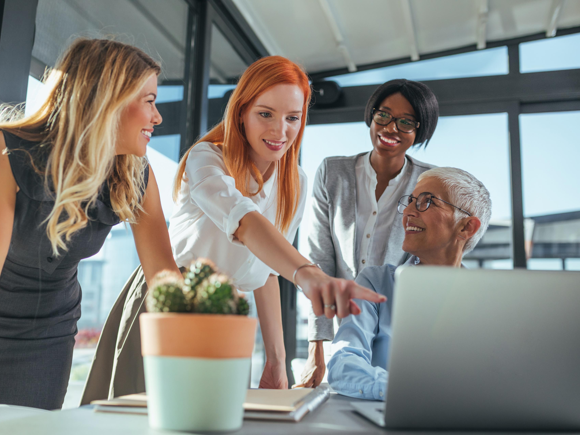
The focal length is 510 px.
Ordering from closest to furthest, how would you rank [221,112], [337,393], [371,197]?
[337,393] → [371,197] → [221,112]

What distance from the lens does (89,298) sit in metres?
2.09

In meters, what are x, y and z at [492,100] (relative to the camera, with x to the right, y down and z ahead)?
(1.44, -0.83, 3.66)

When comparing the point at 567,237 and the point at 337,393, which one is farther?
the point at 567,237

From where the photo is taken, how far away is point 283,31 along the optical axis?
11.7ft

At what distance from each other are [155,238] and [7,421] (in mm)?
624

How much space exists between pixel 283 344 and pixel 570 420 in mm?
954

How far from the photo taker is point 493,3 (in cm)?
337

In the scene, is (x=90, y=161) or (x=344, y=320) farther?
(x=344, y=320)

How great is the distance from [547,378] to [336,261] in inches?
55.9

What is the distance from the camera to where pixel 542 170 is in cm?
357

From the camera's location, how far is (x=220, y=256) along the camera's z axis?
1398 mm

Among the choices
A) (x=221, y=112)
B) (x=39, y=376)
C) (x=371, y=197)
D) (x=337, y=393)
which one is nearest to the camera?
(x=337, y=393)

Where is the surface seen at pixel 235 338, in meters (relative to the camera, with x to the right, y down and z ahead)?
(-0.06, 0.13, 0.54)

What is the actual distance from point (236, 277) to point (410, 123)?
3.27ft

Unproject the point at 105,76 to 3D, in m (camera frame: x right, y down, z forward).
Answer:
(-0.39, -0.30, 1.07)

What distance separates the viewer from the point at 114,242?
7.22 ft

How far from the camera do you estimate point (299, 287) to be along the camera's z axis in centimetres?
89

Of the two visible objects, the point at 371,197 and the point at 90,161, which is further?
the point at 371,197

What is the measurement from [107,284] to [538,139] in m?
3.02

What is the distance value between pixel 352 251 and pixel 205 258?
74 cm

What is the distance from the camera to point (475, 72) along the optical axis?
378 centimetres

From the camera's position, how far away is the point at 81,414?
0.63 m
